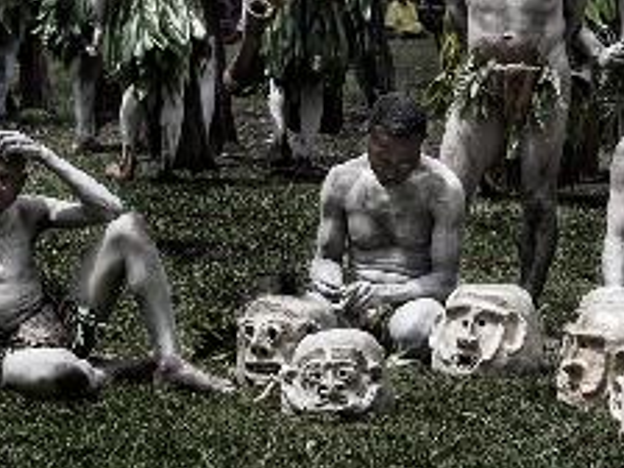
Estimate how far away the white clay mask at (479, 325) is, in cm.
643.0
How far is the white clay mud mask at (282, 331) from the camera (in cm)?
627.0
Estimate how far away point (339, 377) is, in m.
5.875
